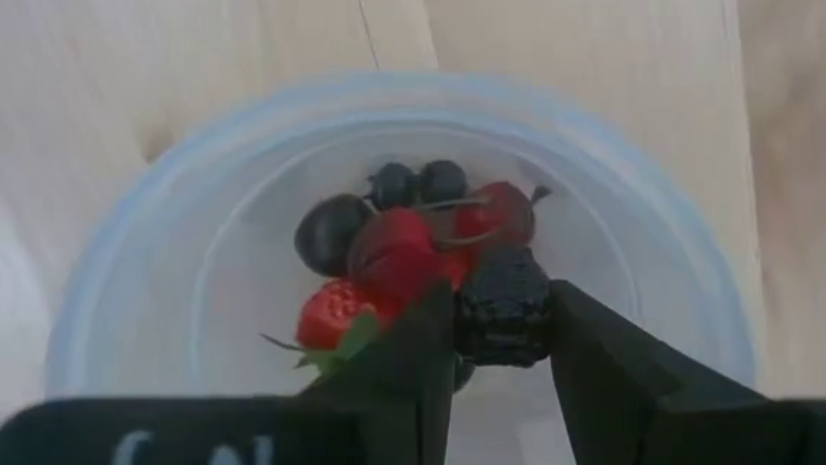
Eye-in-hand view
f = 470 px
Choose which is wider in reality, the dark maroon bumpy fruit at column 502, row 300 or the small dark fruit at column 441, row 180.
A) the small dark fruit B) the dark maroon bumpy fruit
B) the dark maroon bumpy fruit
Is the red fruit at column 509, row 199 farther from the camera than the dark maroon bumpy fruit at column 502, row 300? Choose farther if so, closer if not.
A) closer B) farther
B) farther
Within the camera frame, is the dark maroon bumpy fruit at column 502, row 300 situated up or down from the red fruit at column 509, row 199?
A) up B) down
B) down
